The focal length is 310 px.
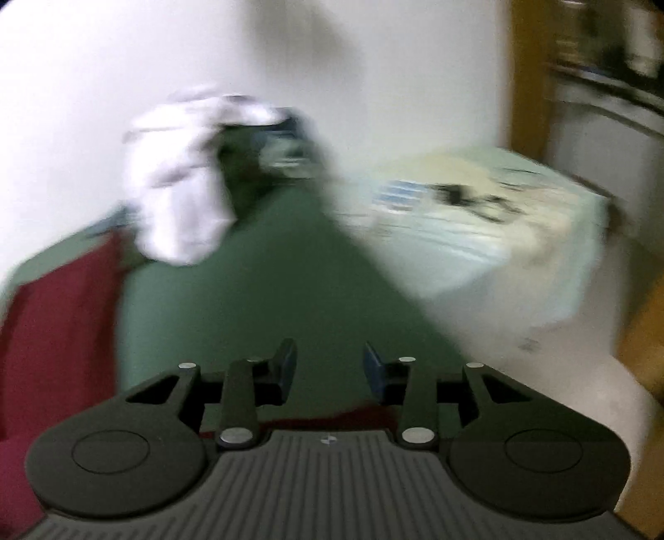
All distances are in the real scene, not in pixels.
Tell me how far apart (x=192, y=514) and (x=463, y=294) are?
1.843 ft

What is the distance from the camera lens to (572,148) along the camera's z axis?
160.2 cm

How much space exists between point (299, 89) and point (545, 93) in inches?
45.01

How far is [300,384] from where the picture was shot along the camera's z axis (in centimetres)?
23.0

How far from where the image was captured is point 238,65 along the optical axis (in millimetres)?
582

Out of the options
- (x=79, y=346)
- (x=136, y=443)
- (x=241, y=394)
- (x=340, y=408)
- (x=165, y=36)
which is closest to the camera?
(x=136, y=443)

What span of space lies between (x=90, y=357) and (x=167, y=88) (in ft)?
1.950

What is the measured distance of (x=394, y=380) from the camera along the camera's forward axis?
0.092 meters

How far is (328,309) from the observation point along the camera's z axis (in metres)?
0.293

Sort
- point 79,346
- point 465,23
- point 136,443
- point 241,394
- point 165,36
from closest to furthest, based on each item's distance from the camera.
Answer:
point 136,443, point 241,394, point 79,346, point 165,36, point 465,23

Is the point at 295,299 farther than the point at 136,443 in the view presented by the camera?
Yes

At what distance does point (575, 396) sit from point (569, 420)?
1.154 m

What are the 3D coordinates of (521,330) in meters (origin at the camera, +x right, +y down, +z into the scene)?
(0.567, 0.177, 0.792)

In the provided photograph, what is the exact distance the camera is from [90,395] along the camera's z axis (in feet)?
0.670

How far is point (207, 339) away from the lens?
276 mm

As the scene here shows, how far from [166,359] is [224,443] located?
0.253m

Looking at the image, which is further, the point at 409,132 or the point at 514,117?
the point at 514,117

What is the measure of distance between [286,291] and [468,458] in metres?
0.284

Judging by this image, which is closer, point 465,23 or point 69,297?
point 69,297

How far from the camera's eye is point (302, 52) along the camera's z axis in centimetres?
62.8

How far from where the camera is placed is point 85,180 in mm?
535

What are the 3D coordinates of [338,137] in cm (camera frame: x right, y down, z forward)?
(1.7, -36.8, 79.5)

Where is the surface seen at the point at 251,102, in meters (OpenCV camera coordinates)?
(-0.153, -0.319, 0.510)
